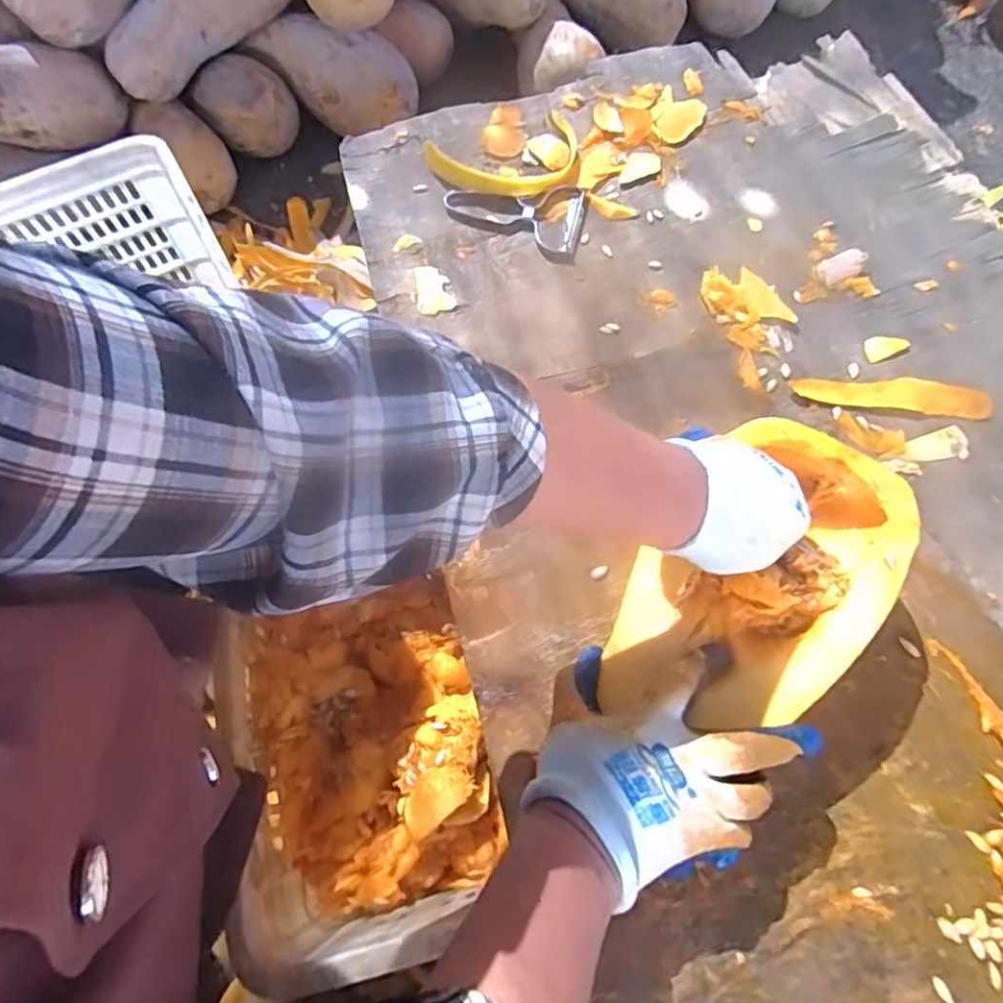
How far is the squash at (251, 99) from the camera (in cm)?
110.5
